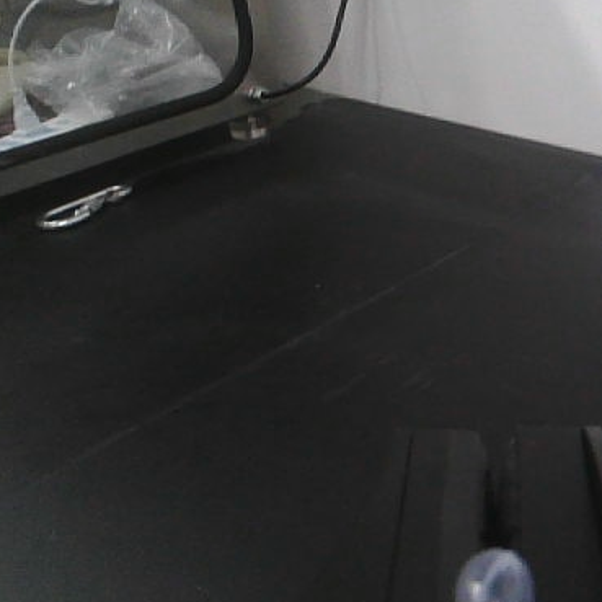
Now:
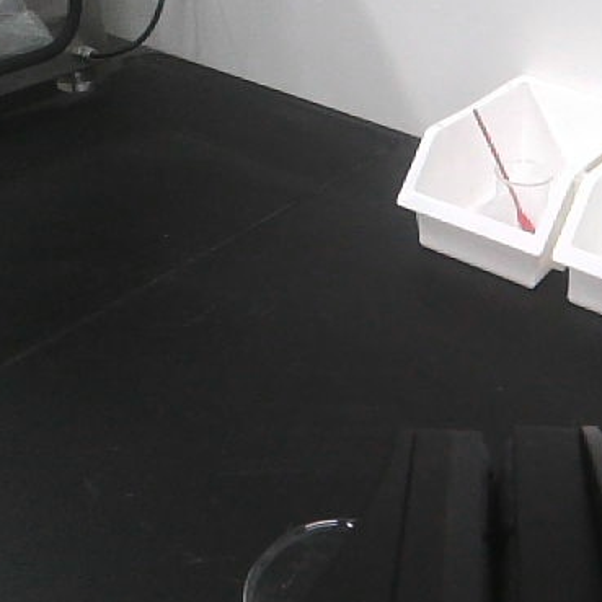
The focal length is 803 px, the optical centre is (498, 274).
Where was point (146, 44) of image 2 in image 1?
[324, 87]
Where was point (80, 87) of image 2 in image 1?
[254, 133]
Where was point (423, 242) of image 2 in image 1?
out of view
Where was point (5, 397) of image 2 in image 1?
[78, 497]
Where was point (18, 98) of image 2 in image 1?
[187, 145]
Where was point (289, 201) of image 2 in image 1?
[470, 241]
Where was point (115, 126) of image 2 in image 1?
[283, 170]
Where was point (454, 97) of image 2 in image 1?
out of view
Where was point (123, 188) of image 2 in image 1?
[279, 233]
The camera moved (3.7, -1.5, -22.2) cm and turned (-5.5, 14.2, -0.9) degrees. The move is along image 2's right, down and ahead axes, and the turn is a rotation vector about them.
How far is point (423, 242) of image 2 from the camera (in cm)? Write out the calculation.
In image 1: out of view, so can't triangulate
Depth by eye ≈ 80.2 cm
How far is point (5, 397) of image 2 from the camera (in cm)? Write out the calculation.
In image 1: (78, 497)
Lens distortion: small
With the camera's turn undone = (78, 497) rotated by (5.5, -14.2, 0.9) degrees = (-209, 439)
Disparity in x = -209 - 5 = -214 px
Pixels from centre = -209 - 498 = -707 px
Depth = (focal length × move right - pixels from centre × move ahead) / disparity = (803 × 3.7 - (-707) × (-22.2)) / (-214) = (2971.1 - 15695.4) / (-214) = -12724.3 / (-214) = 59.5 cm
